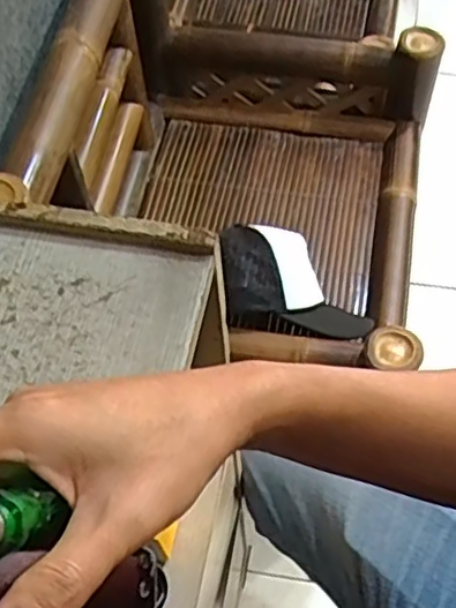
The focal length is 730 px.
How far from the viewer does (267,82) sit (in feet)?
4.237

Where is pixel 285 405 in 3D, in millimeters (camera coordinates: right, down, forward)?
(26, 46, 327)

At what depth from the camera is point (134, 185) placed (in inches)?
46.41

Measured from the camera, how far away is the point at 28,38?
2.992 feet

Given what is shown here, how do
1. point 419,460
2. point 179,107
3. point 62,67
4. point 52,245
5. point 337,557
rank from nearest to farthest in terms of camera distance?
1. point 419,460
2. point 52,245
3. point 337,557
4. point 62,67
5. point 179,107

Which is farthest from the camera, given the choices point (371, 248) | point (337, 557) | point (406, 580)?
point (371, 248)

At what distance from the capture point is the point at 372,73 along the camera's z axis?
118.6cm

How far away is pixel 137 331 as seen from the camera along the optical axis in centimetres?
38.7

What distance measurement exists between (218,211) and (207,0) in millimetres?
440

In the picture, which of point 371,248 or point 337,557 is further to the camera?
point 371,248

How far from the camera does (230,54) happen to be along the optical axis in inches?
48.44

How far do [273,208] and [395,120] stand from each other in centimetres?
26.1

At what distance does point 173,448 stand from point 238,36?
3.370 feet

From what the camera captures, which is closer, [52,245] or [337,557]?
[52,245]

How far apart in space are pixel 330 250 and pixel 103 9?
45.8 centimetres

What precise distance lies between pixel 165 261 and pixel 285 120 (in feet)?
2.951

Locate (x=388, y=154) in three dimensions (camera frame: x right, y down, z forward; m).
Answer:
(0.265, -0.246, 1.205)

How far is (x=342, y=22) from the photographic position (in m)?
1.388

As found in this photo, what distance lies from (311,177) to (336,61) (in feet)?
0.610

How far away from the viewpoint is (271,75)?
1.268 metres

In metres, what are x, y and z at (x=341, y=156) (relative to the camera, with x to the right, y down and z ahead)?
(0.191, -0.248, 1.236)

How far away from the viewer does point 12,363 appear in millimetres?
381

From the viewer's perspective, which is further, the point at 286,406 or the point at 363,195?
the point at 363,195
